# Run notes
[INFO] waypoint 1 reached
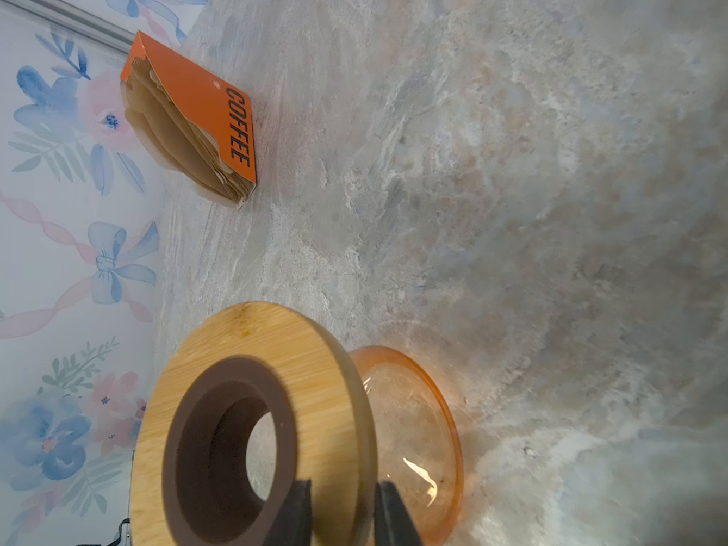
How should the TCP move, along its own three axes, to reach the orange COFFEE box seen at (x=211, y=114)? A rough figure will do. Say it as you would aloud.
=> Twelve centimetres to the left / seven centimetres up / thirty-three centimetres forward.
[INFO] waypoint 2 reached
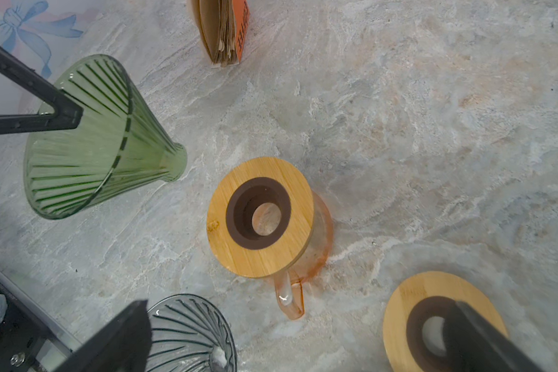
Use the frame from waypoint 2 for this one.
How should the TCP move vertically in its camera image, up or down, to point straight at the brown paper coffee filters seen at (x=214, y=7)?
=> Up.
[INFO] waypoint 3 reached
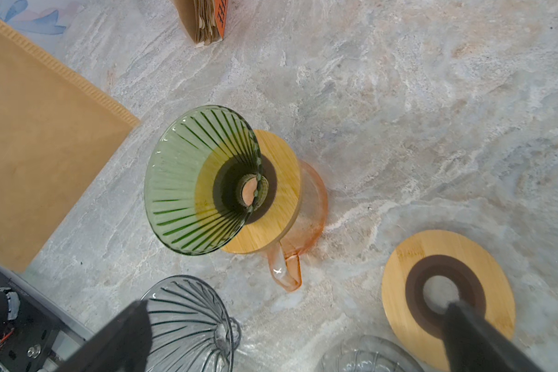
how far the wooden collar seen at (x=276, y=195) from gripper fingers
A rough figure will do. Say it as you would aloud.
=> Sixteen centimetres.
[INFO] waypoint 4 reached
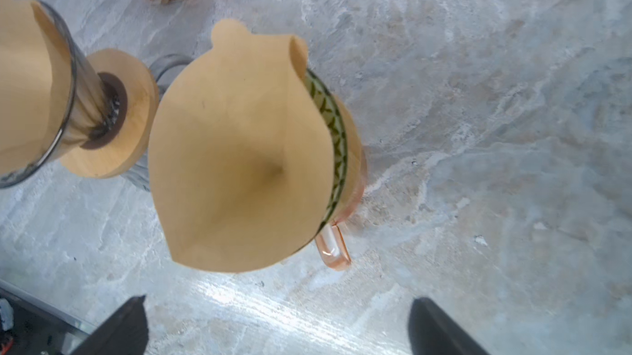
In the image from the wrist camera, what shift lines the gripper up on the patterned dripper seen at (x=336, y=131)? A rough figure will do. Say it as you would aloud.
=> Two centimetres to the right / three centimetres up.
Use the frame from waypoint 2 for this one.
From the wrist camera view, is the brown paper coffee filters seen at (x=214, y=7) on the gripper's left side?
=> Yep.
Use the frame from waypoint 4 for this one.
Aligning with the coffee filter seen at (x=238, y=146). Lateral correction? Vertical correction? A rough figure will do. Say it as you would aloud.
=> Two centimetres to the left / one centimetre up.
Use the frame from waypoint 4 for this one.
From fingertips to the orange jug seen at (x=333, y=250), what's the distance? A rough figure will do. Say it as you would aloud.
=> Twelve centimetres.
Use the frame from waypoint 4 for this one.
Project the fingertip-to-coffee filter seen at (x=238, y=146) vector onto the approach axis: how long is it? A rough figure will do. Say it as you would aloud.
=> Nine centimetres.
